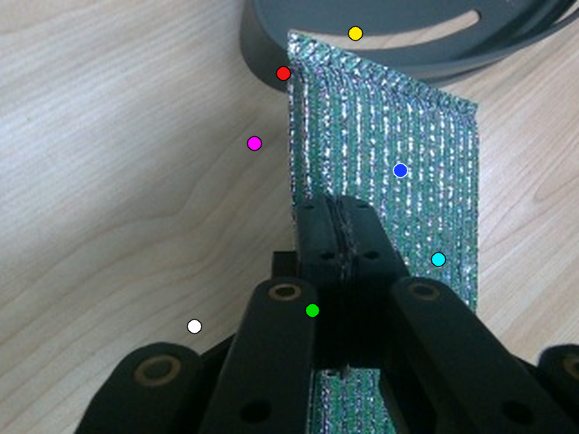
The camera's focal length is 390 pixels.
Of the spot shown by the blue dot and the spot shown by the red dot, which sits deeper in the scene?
The spot shown by the red dot.
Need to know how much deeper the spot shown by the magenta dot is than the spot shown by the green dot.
12.6 cm.
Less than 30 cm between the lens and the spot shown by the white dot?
Yes.
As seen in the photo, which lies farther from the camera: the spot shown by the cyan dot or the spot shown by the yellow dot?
The spot shown by the yellow dot.
